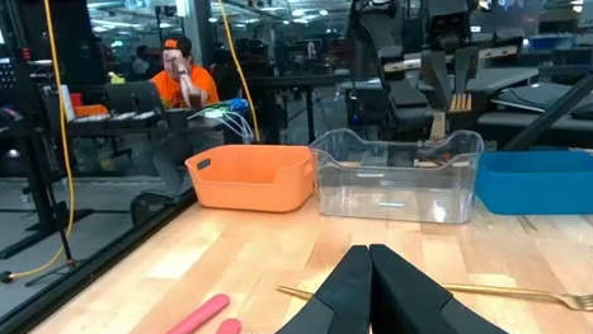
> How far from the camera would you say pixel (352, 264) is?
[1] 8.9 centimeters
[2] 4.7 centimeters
[1]
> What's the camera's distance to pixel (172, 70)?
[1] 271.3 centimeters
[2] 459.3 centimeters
[1]
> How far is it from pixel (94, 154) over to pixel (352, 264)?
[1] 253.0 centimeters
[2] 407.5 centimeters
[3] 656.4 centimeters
[2]
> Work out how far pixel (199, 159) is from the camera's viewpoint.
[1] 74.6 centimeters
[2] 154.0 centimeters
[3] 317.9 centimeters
[1]
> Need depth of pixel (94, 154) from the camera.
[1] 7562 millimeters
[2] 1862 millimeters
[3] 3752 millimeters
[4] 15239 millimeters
[3]
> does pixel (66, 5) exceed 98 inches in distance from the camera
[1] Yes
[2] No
[1]
